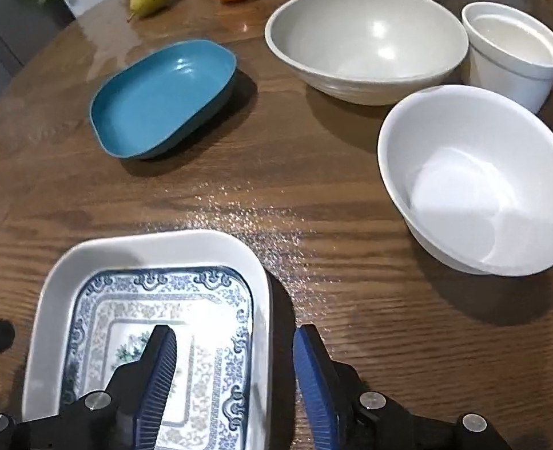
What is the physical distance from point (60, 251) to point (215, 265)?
5.48 inches

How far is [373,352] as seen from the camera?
0.544 ft

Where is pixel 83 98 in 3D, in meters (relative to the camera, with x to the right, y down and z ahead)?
(-0.216, -0.149, 0.341)

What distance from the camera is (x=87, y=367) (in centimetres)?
17.6

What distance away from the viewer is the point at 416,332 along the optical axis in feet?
0.545

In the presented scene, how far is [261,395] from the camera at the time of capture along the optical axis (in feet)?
0.481

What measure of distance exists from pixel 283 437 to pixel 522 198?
19.0cm

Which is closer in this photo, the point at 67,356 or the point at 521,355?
the point at 521,355

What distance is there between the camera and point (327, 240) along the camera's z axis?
20.1cm

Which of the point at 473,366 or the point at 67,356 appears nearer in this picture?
the point at 473,366

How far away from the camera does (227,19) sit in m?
0.357

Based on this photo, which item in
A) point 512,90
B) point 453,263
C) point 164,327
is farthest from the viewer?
point 512,90

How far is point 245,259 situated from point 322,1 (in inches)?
8.72

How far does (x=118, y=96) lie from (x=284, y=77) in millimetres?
160

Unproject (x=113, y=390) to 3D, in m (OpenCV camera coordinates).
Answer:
(-0.041, 0.042, 0.075)

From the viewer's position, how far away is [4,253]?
24.9 centimetres

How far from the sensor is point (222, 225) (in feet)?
0.718
